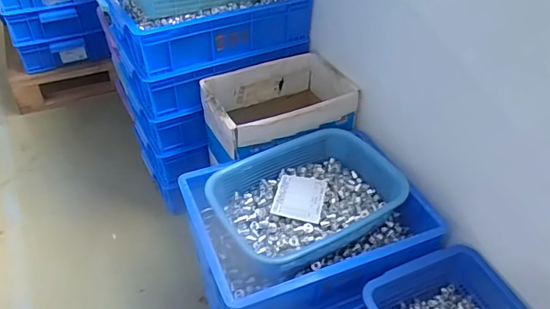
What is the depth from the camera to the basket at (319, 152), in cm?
84.5
